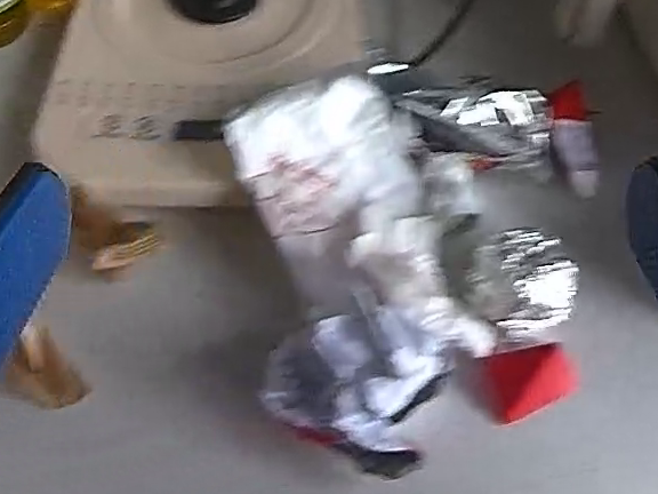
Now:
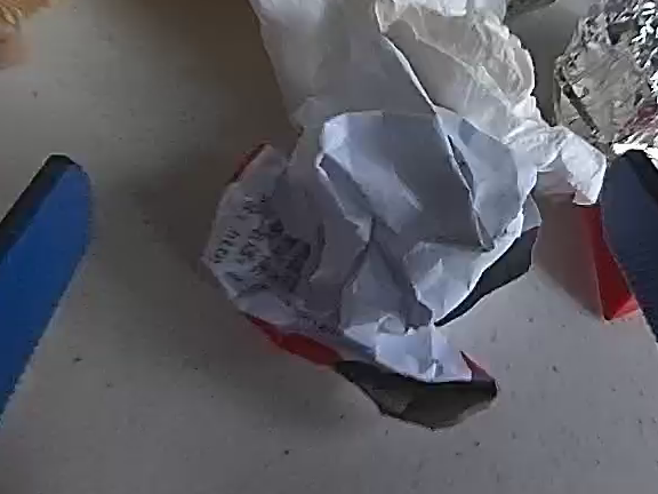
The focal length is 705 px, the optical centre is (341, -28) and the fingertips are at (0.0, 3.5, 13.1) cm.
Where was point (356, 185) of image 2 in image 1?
[337, 351]
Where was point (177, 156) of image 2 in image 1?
[236, 336]
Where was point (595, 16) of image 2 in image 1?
[489, 246]
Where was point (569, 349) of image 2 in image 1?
[474, 440]
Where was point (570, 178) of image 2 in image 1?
[465, 343]
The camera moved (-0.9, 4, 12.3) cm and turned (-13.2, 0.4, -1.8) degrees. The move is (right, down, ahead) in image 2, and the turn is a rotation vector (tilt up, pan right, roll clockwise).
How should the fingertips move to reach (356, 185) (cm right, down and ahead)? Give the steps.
Same point in image 1: (337, 351)
Lens distortion: too large to triangulate
Depth by eye ≈ 12.1 cm
Right of the camera ≈ 0.3 cm
Down from the camera ≈ 3.8 cm
Offset = (right, down, depth) - fingertips = (0.3, 3.8, 12.1) - (0.0, 3.5, 13.1) = (0.3, 0.3, -1.0) cm
Between the fingers? yes
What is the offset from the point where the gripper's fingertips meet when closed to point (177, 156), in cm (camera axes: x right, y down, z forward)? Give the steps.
Same point in image 1: (236, 336)
Lens distortion: too large to triangulate
Depth by eye ≈ 17.6 cm
Right of the camera ≈ -4.3 cm
Down from the camera ≈ 4.8 cm
Offset = (right, down, depth) - fingertips = (-4.3, 4.8, 17.6) - (0.0, 3.5, 13.1) = (-4.3, 1.3, 4.5) cm
Between the fingers? no
